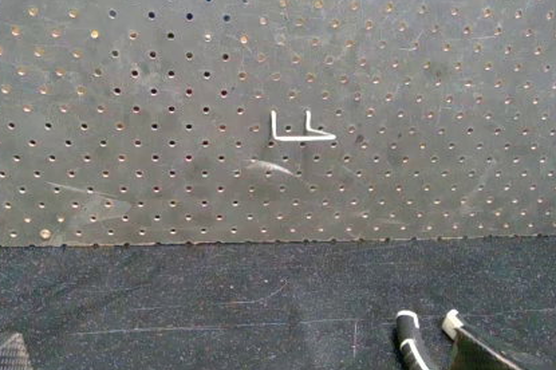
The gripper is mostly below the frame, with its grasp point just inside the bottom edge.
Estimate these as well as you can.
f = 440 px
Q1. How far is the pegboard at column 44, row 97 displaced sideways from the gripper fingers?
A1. Something like 147 mm left.

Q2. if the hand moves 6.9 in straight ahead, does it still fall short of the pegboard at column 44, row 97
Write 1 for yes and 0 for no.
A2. 1

